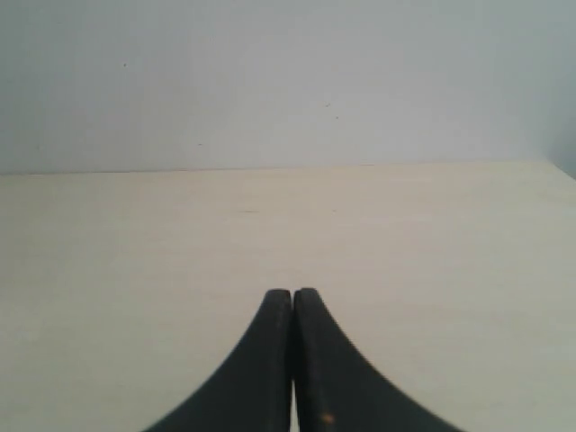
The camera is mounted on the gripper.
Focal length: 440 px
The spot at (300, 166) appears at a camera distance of 70.2 cm.
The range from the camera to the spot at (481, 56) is 61.9 cm.
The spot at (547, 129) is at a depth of 67.3 cm.
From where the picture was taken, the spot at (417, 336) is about 38.4 cm away.
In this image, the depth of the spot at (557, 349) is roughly 36.8 cm.
